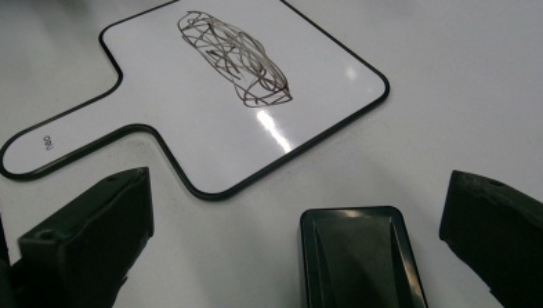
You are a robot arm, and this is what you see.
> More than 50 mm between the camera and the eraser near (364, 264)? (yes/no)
yes
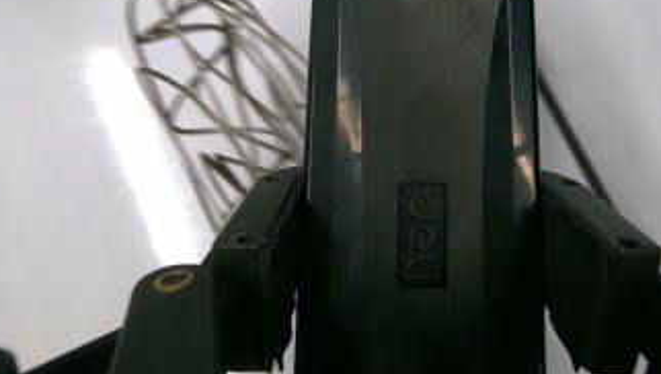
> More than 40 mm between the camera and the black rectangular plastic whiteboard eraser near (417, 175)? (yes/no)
yes
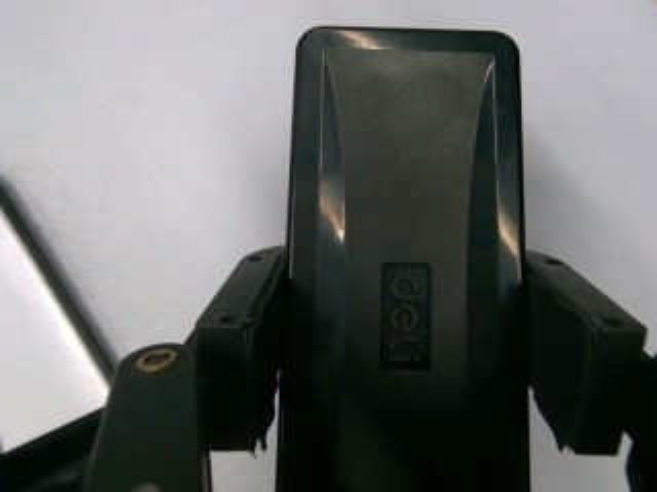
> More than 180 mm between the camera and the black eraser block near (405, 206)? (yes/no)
no
